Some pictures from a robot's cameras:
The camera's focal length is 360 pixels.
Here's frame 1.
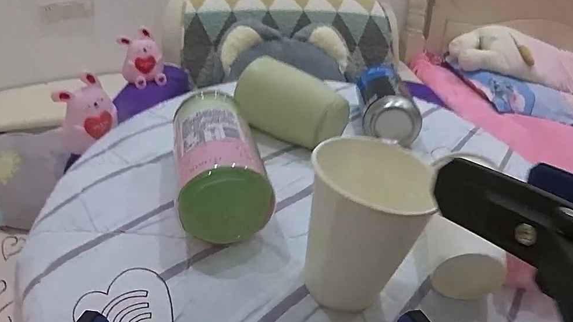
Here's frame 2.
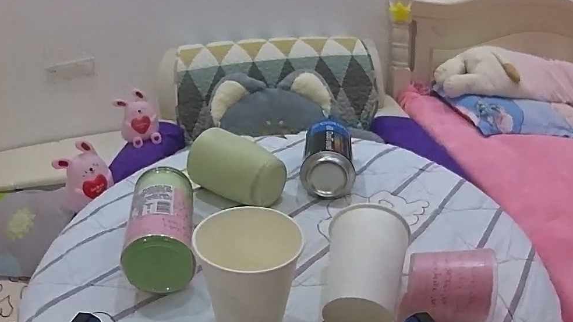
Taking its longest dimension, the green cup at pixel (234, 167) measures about 121 millimeters.
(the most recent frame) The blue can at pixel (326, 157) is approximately 56 millimeters in width.
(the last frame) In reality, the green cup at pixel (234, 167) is 78 millimeters wide.
